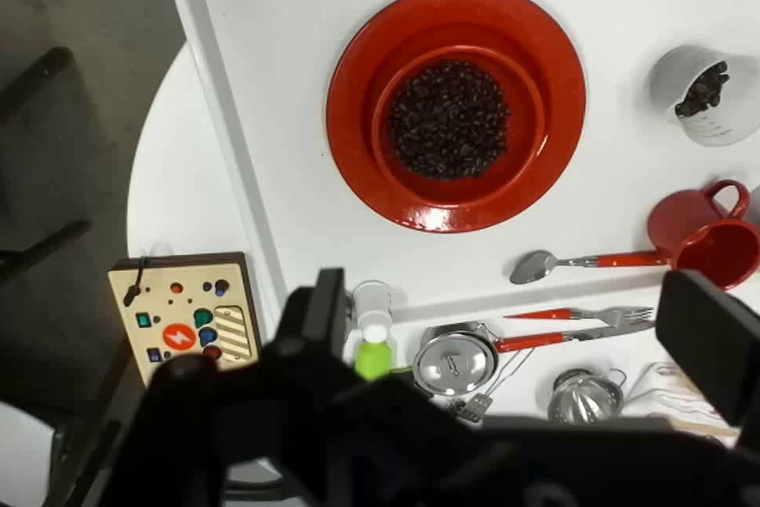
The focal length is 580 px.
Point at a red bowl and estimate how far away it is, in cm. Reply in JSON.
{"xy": [528, 125], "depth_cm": 57.8}
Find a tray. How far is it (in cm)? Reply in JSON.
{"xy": [619, 175], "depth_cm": 64.4}
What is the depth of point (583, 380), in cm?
78.3
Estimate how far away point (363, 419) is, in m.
0.088
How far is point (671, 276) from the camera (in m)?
0.155
